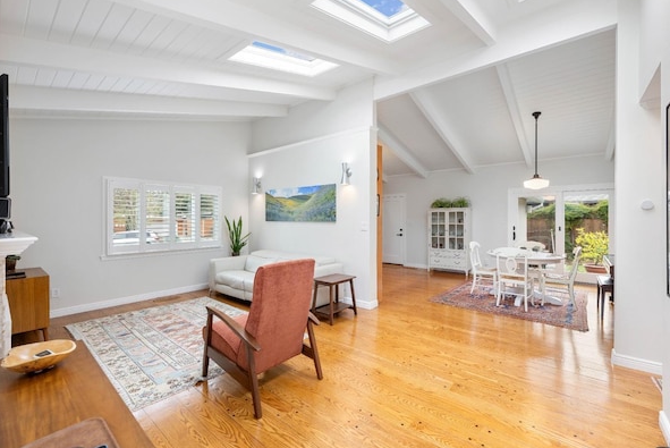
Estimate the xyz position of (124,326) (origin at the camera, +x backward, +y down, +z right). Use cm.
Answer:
(-398, 123, -255)

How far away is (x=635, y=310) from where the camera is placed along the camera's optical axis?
2.71 metres

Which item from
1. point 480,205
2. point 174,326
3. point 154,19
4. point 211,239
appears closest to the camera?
point 154,19

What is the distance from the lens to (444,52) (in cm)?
380

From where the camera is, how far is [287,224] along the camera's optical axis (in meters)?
5.80

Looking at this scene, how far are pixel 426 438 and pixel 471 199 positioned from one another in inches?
256

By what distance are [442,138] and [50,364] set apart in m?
6.17

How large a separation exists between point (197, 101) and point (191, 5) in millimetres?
2461

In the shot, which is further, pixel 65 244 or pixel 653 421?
pixel 65 244

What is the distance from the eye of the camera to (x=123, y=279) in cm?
495

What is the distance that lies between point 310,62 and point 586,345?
4.65 meters

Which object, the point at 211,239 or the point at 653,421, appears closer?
the point at 653,421

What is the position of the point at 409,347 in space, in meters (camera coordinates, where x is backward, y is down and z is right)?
(-3.30, 1.27, 0.77)

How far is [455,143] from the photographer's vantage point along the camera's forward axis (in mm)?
6313

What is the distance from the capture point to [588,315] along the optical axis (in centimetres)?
426

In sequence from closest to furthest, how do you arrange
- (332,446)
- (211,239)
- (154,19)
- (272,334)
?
(332,446) → (272,334) → (154,19) → (211,239)

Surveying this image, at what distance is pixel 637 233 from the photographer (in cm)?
263

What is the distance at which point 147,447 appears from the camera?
1161mm

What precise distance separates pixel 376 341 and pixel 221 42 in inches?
139

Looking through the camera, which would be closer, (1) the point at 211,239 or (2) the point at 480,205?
(1) the point at 211,239

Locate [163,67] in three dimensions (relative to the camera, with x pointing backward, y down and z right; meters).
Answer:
(-3.56, -1.73, -1.89)

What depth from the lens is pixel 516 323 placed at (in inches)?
157

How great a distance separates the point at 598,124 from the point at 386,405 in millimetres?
5661
